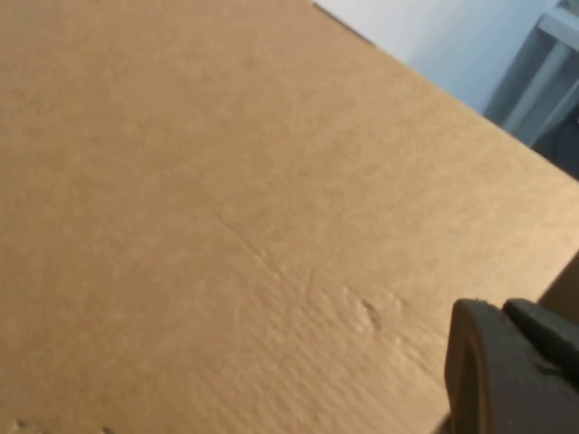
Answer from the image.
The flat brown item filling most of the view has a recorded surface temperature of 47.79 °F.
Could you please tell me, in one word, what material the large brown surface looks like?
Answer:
Cardboard
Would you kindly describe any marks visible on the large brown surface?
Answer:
It has faint creases and a small dent towards the lower right.
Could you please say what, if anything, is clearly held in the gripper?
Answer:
Nothing is clearly held
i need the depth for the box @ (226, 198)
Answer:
about 21 cm
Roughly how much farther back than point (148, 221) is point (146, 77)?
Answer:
about 5 cm
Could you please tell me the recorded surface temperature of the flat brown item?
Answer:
47.79 °F
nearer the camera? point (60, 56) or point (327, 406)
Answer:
point (327, 406)
